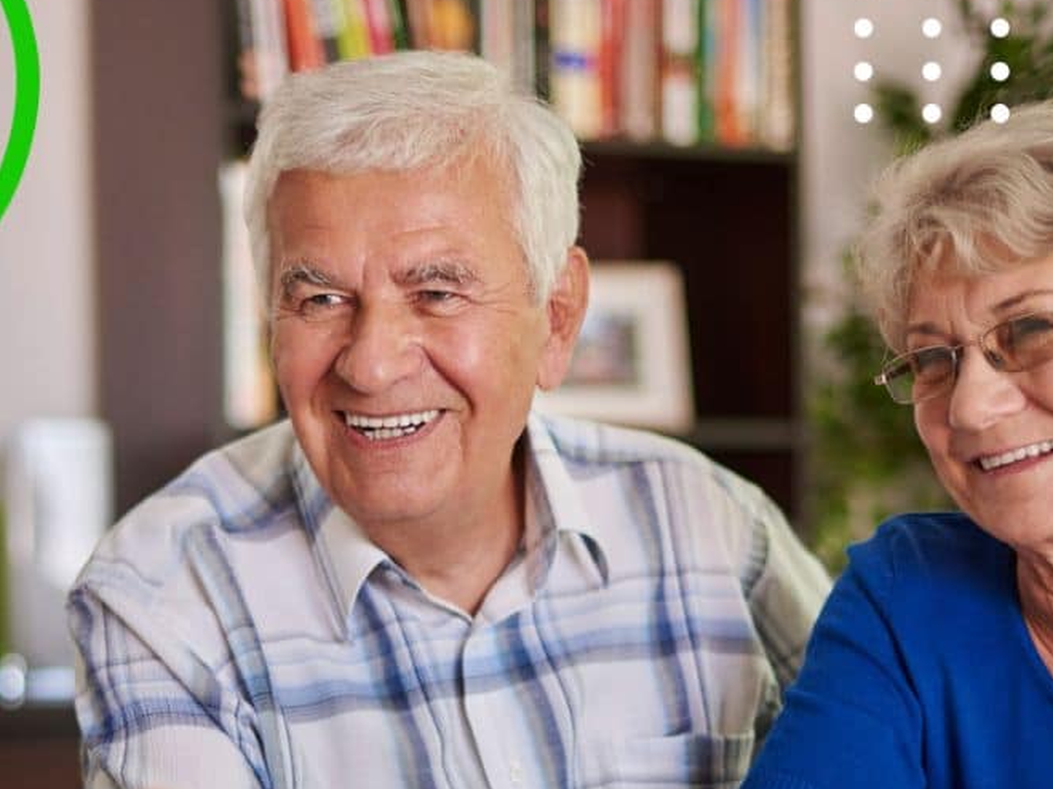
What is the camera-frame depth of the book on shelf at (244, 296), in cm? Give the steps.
Edges: (222, 167), (253, 429)
Physical size across the view ≈ 34.3 cm
Size in pixels = √((253 − 222)² + (429 − 167)²) = 264 px
Focal length ≈ 2120 px
Distance = focal length × physical size / size in pixels = 2120 × 34.3 / 264 = 275.4 cm
